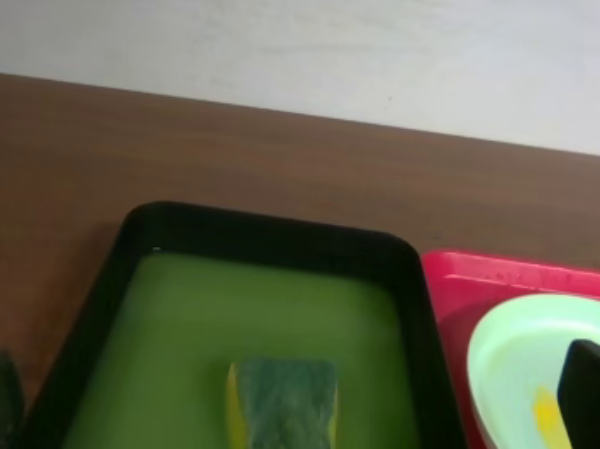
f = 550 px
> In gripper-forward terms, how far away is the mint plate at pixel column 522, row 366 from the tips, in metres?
0.179 metres along the approach axis.
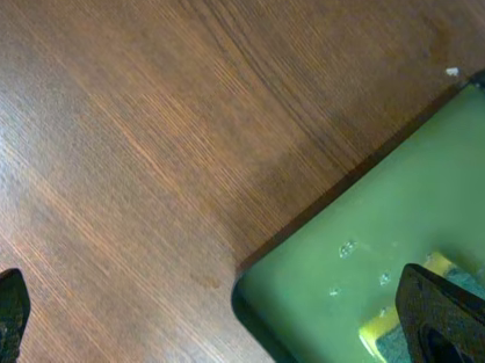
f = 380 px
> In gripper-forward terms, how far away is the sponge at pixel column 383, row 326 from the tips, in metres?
0.134 metres along the approach axis.
